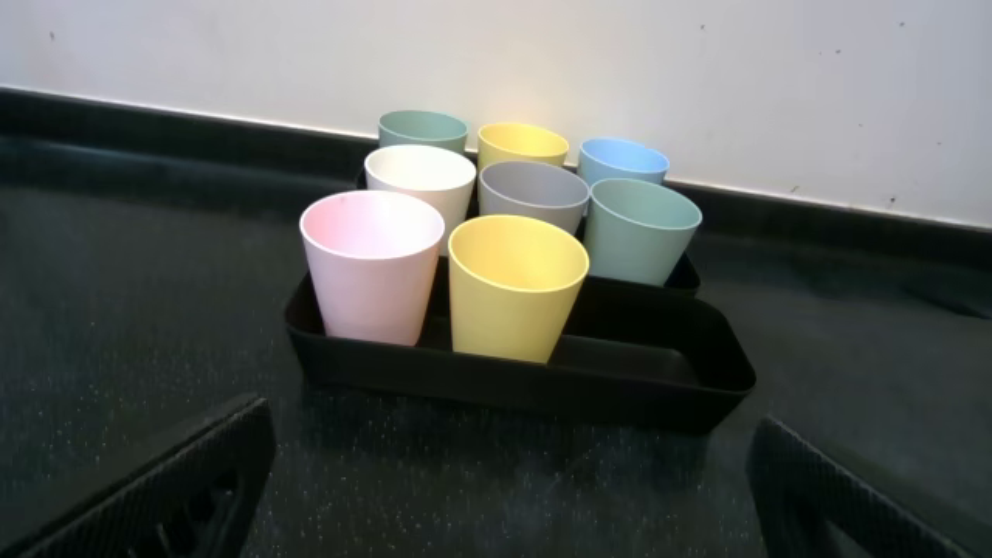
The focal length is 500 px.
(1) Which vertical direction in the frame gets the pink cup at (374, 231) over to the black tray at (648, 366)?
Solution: down
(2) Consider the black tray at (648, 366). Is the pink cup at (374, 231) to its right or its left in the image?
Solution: left
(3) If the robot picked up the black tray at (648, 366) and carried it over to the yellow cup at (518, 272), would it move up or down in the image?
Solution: up
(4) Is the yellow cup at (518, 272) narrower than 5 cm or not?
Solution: no
